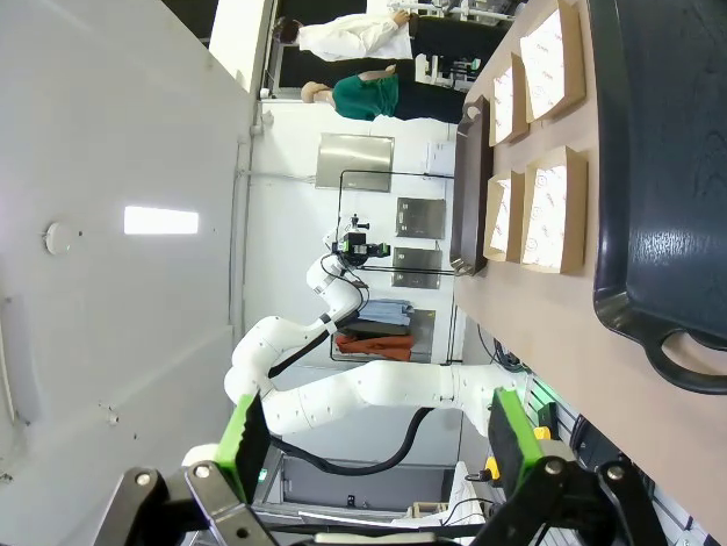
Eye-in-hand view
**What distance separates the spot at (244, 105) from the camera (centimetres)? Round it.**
Around 420 centimetres.

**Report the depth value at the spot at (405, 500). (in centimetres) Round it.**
Around 413 centimetres.

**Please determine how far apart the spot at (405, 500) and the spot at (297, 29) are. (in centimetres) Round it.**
Around 449 centimetres.

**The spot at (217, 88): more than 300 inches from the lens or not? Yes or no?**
No.

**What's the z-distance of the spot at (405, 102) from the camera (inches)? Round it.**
Around 115 inches.

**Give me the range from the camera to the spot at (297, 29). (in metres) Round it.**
Around 2.39 metres.

